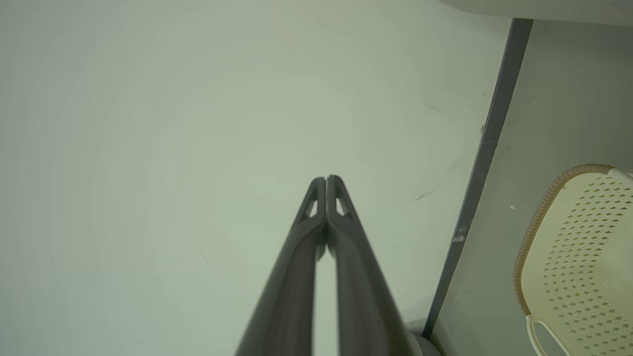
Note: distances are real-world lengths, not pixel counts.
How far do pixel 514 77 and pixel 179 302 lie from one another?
111.8 centimetres

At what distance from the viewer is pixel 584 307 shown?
1.287ft

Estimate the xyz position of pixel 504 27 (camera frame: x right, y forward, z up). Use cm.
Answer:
(35.7, 47.4, 28.6)

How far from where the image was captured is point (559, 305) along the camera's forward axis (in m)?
0.401

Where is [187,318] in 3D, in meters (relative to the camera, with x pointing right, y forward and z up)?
(-0.461, 0.900, -0.501)

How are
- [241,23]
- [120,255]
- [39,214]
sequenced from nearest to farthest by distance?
1. [241,23]
2. [39,214]
3. [120,255]

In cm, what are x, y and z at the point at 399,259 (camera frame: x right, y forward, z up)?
(27.4, 85.5, -27.2)

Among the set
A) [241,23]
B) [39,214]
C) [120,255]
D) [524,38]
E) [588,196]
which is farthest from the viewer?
[120,255]

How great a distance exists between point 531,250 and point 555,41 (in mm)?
366

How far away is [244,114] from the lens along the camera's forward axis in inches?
20.41

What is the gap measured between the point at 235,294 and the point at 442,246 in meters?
0.698

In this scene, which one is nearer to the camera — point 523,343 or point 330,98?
point 330,98

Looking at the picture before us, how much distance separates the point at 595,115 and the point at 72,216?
42.31 inches

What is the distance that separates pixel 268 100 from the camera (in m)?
0.508

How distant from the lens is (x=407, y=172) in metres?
0.649

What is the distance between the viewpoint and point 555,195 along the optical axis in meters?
0.339

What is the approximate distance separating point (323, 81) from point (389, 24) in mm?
151

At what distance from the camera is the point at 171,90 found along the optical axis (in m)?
0.471

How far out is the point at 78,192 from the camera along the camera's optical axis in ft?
1.839

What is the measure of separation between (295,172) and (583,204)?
1.643 ft

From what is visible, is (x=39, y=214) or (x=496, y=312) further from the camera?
(x=496, y=312)

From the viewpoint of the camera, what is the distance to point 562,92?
1.445ft

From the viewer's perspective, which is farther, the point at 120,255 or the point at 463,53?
the point at 120,255
